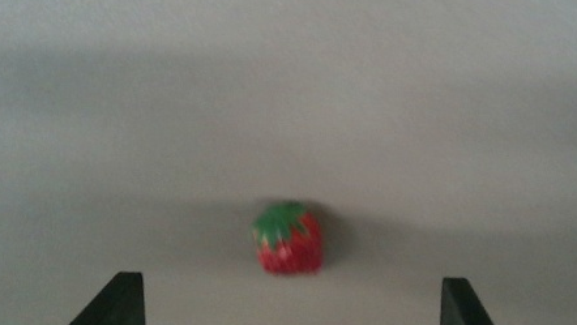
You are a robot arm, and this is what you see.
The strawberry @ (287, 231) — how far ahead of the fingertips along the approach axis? roughly 5.3 centimeters
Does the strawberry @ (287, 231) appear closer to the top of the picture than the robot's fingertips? yes
